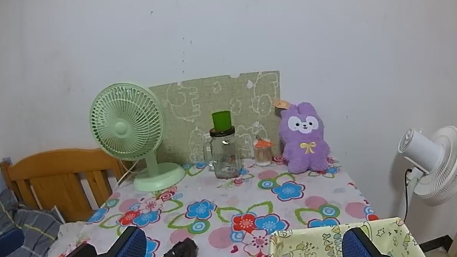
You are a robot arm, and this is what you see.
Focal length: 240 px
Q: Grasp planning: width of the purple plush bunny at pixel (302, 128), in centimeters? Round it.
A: 12 cm
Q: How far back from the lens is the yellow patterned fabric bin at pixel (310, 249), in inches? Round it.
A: 12 in
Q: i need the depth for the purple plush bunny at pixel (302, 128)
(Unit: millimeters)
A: 668 mm
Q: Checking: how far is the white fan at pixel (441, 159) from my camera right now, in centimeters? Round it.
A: 58 cm
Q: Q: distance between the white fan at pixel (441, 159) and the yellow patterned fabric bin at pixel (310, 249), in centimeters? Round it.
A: 63 cm
